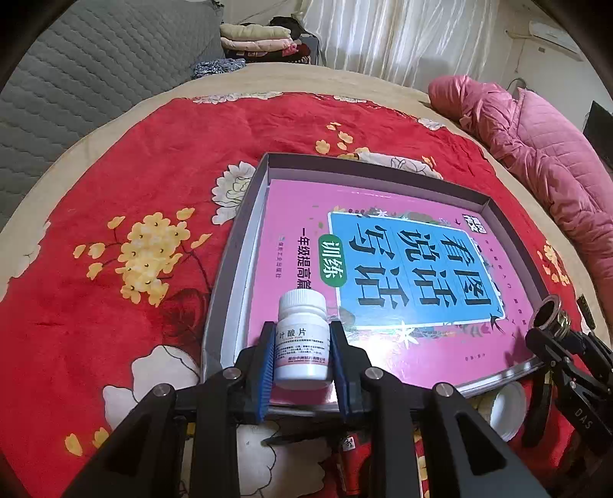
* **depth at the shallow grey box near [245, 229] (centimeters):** 16.7
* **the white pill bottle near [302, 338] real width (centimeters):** 2.5
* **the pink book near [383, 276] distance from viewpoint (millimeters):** 173
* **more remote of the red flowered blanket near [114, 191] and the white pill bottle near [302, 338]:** red flowered blanket
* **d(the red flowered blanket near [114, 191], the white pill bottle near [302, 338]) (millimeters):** 263
